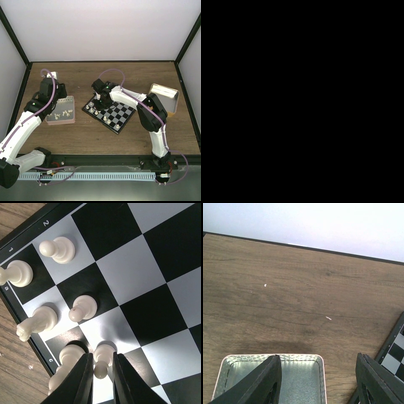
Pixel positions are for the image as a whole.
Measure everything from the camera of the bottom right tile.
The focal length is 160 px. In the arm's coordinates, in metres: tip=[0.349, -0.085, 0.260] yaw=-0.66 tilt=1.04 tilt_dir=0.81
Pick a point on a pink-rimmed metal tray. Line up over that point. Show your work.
Pink-rimmed metal tray: pixel (300, 356)
Spot straight below the gripper: (298, 399)
Gap right in the image ≈ -0.002 m
Gap up in the image ≈ 0.069 m
Image right, in the arm's axes = (cos(yaw), sin(yaw)) = (cos(-0.66), sin(-0.66)) = (0.790, -0.613)
Image up, in the arm's axes = (-sin(yaw), cos(yaw)) = (0.613, 0.790)
Move = gap right × image right + gap up × image up = -0.002 × (0.790, -0.613) + 0.069 × (0.613, 0.790) = (0.041, 0.056) m
Goal = tip + move = (0.349, -0.085) + (0.041, 0.056) = (0.390, -0.029) m
Distance to move = √(0.041² + 0.056²) = 0.069 m
Lined up already (within 0.02 m)? 0.069 ≥ 0.02, so no
